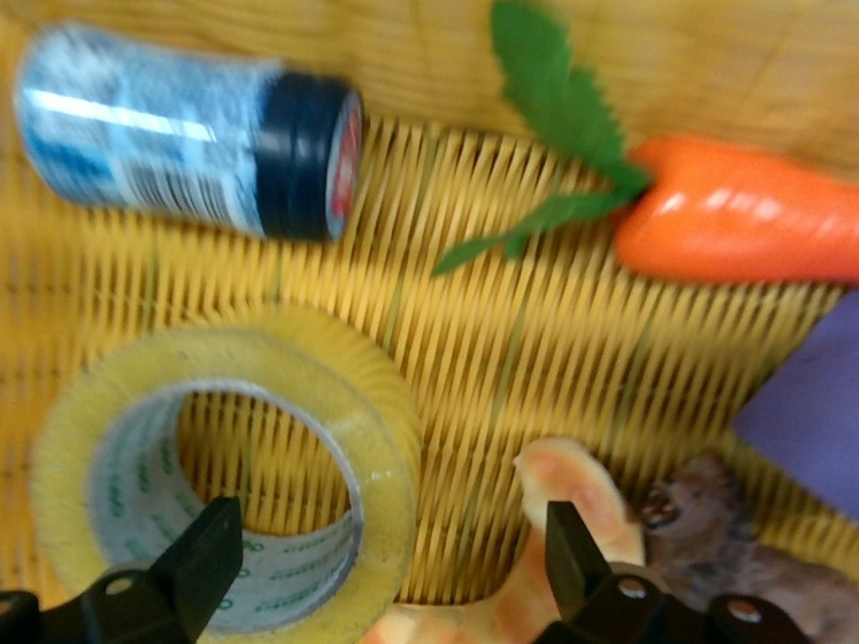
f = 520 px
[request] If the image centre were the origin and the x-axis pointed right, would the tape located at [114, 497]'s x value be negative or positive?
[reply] Negative.
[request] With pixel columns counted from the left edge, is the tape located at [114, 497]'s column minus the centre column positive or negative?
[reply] Negative.
